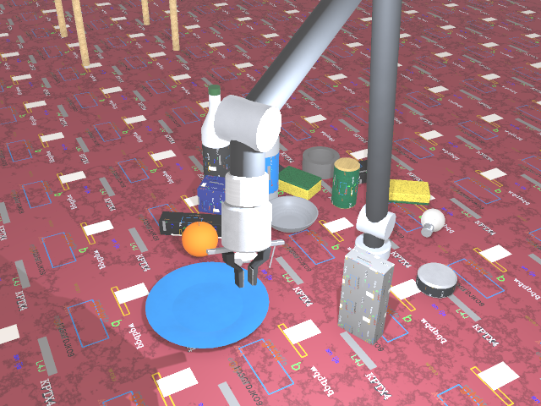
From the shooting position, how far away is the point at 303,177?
162.3 cm

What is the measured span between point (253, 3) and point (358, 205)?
73.56 inches

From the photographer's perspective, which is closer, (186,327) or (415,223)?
(186,327)

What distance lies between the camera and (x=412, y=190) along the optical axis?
1.591 meters

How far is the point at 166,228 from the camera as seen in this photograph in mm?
1456

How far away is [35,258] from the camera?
4.555ft

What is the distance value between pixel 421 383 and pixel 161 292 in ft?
1.838

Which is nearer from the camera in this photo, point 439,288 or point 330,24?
point 330,24

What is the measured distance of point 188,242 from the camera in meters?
1.357

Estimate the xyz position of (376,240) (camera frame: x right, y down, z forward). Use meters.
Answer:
(0.242, 0.086, 1.366)

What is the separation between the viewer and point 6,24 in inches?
109.52

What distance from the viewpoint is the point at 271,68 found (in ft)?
2.705

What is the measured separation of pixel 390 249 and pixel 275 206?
0.320m

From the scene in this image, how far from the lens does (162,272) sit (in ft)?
4.436

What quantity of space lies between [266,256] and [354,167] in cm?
68.9

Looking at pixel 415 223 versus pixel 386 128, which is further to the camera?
pixel 415 223

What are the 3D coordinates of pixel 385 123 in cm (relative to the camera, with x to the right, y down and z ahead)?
(22.2, -15.3, 115.0)
